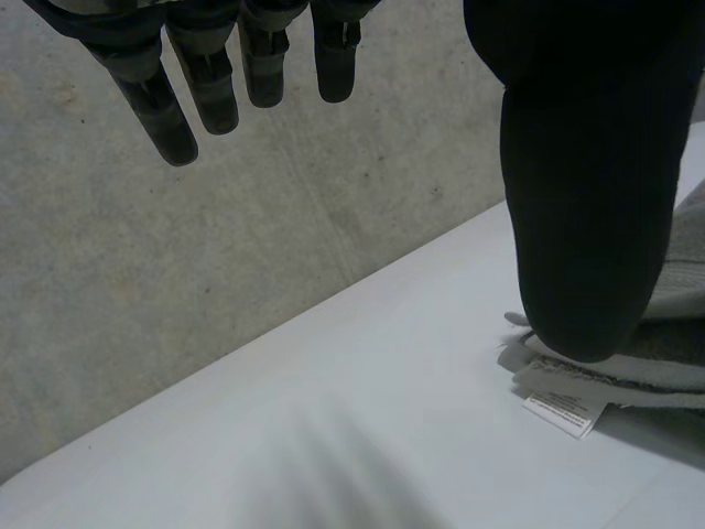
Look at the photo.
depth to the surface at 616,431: 10.9 in
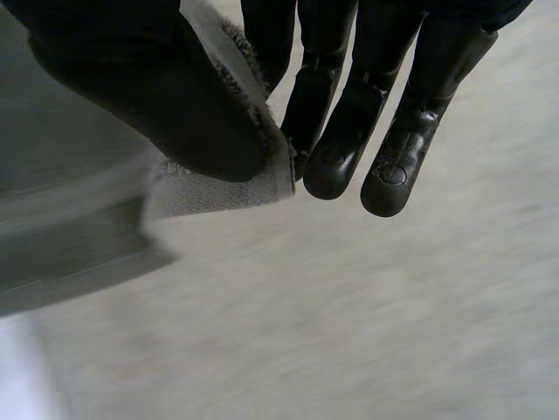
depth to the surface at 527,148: 24.7 in
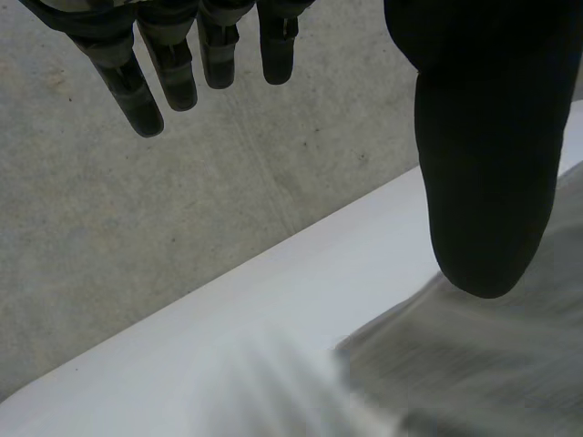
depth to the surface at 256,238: 27.3 in
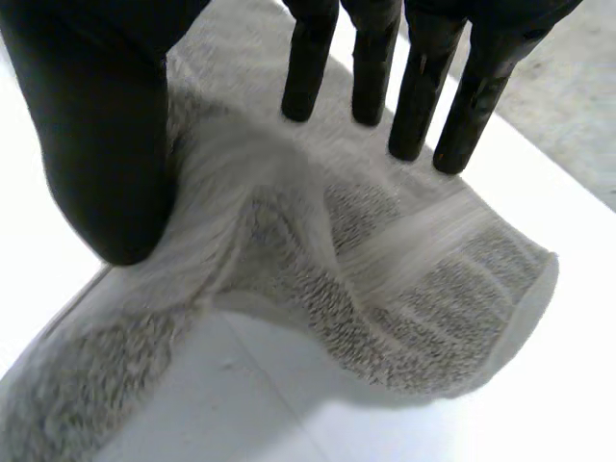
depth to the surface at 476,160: 17.8 in
